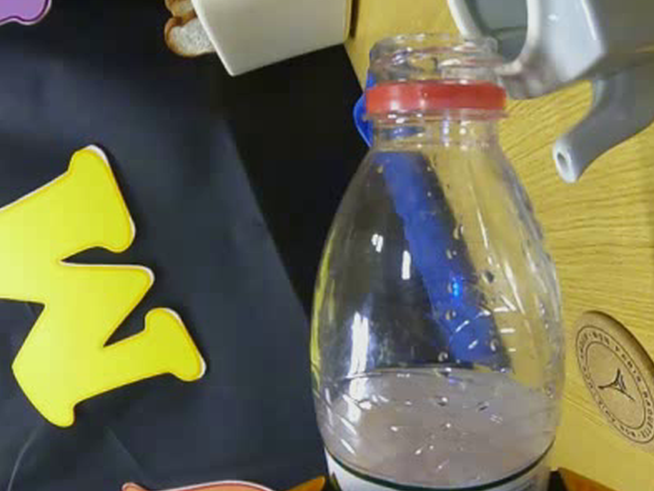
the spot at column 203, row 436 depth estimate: 66 cm
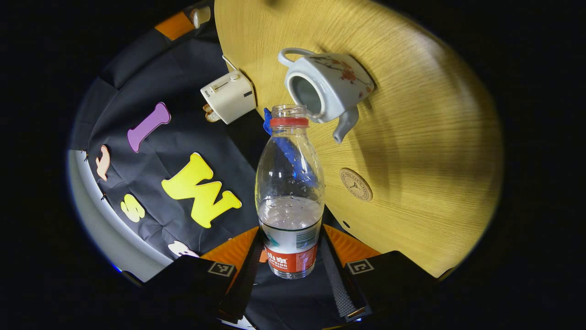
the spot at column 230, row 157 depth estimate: 56 cm
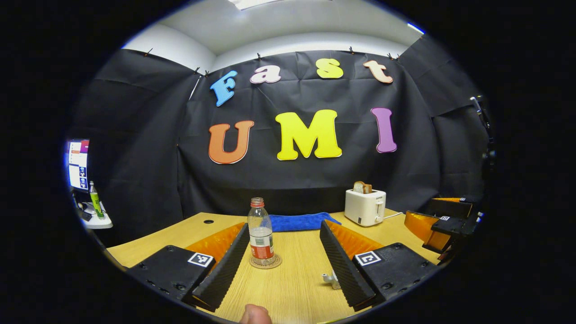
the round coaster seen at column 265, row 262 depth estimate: 27 cm
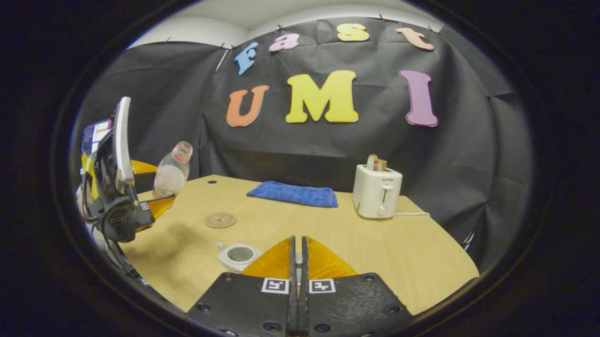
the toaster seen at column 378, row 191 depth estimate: 42 cm
